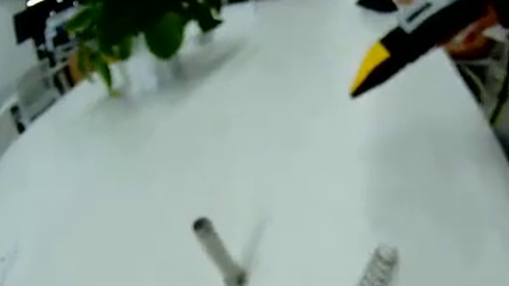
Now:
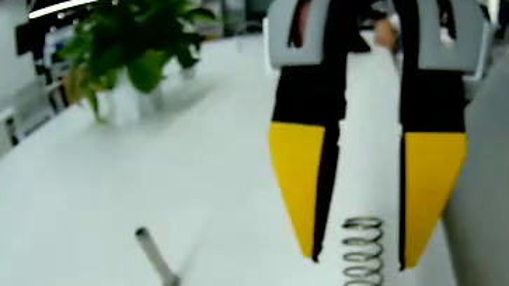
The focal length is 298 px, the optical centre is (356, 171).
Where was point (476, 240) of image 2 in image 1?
out of view
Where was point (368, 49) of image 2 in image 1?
[394, 9]
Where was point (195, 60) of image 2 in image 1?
[218, 22]
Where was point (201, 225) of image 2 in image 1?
[257, 202]
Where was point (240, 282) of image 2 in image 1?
[322, 268]
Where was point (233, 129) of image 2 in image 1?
[270, 92]
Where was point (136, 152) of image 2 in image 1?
[160, 123]
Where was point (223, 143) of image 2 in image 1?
[262, 108]
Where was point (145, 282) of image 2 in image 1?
[199, 277]
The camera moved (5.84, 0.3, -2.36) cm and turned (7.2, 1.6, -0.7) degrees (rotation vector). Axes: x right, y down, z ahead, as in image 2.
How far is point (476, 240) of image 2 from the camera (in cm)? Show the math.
Same point in image 1: out of view, so can't triangulate
Estimated depth ≈ 22.6 cm
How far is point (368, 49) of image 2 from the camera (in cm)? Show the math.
Same point in image 1: (394, 9)
Lens distortion: too large to triangulate
Estimated depth ≈ 94.6 cm
